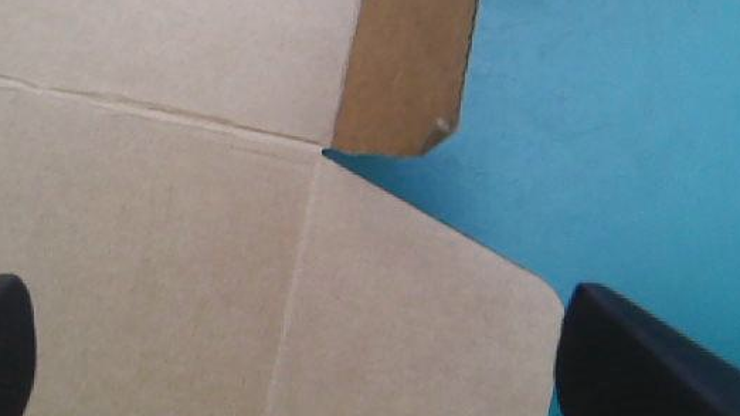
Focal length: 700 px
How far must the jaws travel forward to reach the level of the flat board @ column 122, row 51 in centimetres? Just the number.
15.3

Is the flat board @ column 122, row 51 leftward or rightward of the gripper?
left

